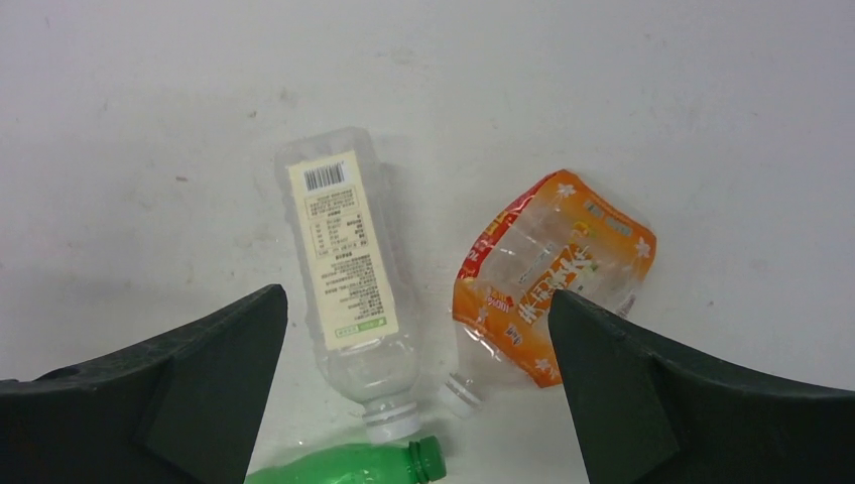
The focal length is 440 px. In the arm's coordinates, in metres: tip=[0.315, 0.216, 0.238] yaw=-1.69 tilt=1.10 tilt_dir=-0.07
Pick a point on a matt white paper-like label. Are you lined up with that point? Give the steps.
Matt white paper-like label: pixel (340, 246)
Spot straight below the gripper: (446, 324)
Error right in the picture ≈ -0.070 m
Error up in the picture ≈ 0.050 m
Picture right, in the arm's axes = (cos(yaw), sin(yaw)) = (cos(-1.69), sin(-1.69)) = (-0.119, -0.993)
Picture up, in the arm's axes = (-sin(yaw), cos(yaw)) = (0.993, -0.119)
Move = error right * picture right + error up * picture up = -0.070 * (-0.119, -0.993) + 0.050 * (0.993, -0.119) = (0.058, 0.064) m
Target = tip + move = (0.315, 0.216) + (0.058, 0.064) = (0.373, 0.280) m
Distance to move = sqrt(0.058^2 + 0.064^2) = 0.086 m
Lined up (within 0.02 m)? 0.086 >= 0.02, so no
